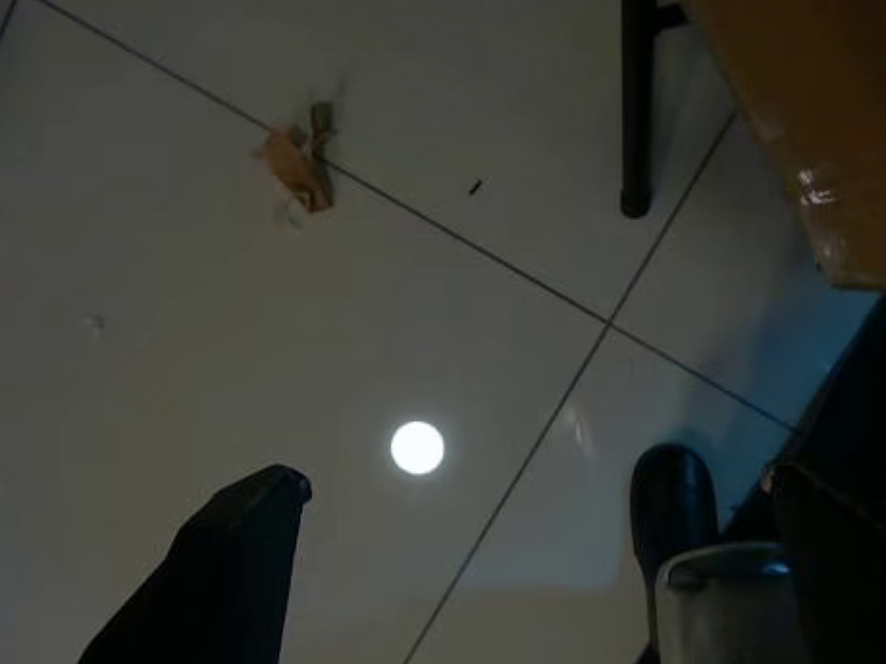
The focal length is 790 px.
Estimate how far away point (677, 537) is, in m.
0.635
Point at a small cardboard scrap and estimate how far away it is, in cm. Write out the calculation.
Position in the image: (293, 158)
Opposite edges: (260, 157), (322, 157)
Size in pixels = 322 - 260 = 62 px
Physical size ≈ 5.3 cm
Distance from the camera = focal length · physical size / size in pixels = 790 · 5.3 / 62 = 67.5 cm
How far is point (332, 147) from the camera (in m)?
0.663
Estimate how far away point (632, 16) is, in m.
0.504
